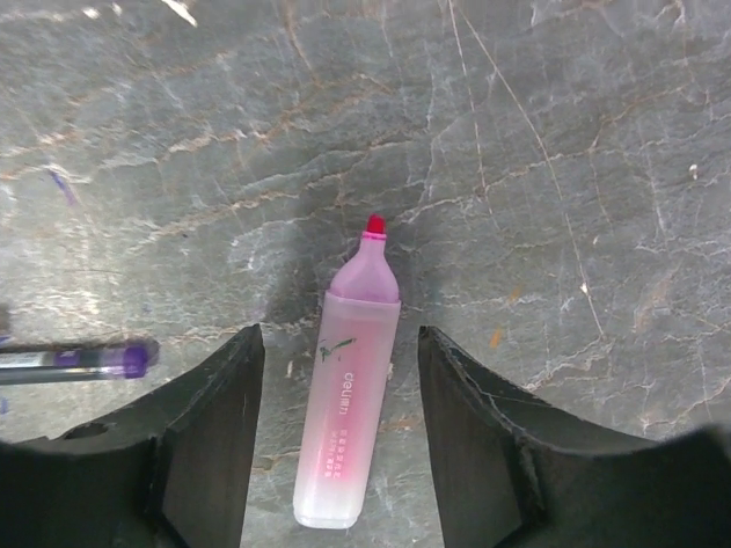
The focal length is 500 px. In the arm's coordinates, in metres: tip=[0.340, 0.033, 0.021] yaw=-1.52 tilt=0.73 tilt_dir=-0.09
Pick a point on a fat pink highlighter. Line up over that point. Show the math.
Fat pink highlighter: at (360, 312)
Where the gripper would land: (340, 335)
Offset right in the picture ≈ 0.005 m
Offset up in the picture ≈ 0.007 m
Picture right, in the arm's axes = (cos(yaw), sin(yaw)) = (cos(-1.52), sin(-1.52)) = (0.051, -0.999)
Picture up, in the arm's axes = (-sin(yaw), cos(yaw)) = (0.999, 0.051)
Move = offset right * picture right + offset up * picture up = 0.005 * (0.051, -0.999) + 0.007 * (0.999, 0.051) = (0.007, -0.005) m
Target = tip + move = (0.340, 0.033) + (0.007, -0.005) = (0.347, 0.028) m
Distance to move = sqrt(0.007^2 + (-0.005)^2) = 0.009 m
Lined up before the move (within 0.02 m)? 0.009 < 0.02, so yes
